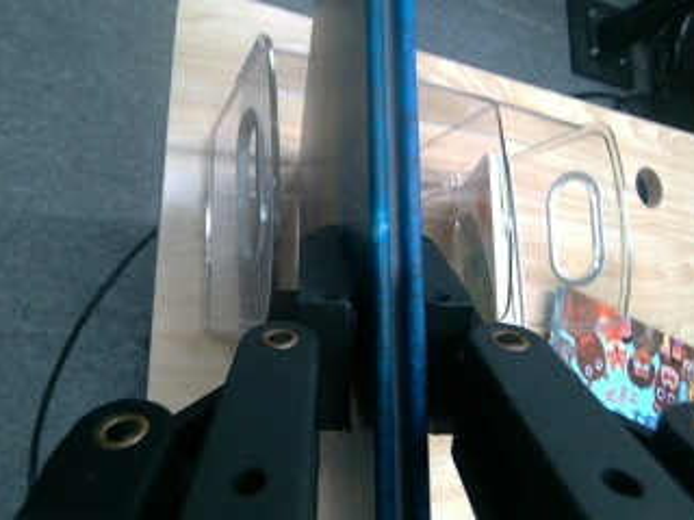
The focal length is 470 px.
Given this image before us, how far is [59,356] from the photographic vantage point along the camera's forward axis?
0.816m

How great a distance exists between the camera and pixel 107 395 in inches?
33.25

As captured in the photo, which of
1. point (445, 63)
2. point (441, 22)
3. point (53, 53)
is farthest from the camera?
point (441, 22)

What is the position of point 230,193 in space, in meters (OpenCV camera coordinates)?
(-0.084, -0.048, 0.333)

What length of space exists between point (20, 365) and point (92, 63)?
1.948ft

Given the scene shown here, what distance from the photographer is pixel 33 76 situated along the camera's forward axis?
33.37 inches

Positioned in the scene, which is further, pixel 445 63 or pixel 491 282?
pixel 445 63

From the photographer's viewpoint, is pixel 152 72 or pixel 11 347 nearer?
pixel 11 347

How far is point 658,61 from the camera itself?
1705mm

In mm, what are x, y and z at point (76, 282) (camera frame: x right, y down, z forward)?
(-506, 43, 843)

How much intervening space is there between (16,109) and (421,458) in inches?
40.54

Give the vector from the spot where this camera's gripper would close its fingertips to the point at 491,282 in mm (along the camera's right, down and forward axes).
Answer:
(87, 8, 188)

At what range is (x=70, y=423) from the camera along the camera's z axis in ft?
2.662

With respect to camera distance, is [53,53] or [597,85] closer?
[53,53]

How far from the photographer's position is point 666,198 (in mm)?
599

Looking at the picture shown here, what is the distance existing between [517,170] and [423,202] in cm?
11.9

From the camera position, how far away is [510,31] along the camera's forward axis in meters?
1.479

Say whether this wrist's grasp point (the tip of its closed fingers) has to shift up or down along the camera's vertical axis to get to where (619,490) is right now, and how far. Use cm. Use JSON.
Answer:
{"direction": "down", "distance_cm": 1.8}

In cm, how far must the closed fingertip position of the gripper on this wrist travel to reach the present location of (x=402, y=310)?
3.6

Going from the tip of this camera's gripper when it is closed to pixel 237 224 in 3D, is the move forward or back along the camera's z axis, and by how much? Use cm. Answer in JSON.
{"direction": "forward", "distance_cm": 20.2}

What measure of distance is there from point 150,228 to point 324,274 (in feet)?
2.999

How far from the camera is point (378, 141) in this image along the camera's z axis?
8.1 centimetres

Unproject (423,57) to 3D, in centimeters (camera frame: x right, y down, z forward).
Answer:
(7.1, -19.1, 44.5)

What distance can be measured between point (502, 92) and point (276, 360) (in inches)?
19.27

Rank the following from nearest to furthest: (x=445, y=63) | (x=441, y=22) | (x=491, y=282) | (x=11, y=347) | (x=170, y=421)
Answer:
(x=170, y=421), (x=491, y=282), (x=445, y=63), (x=11, y=347), (x=441, y=22)

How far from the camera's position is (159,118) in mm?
947
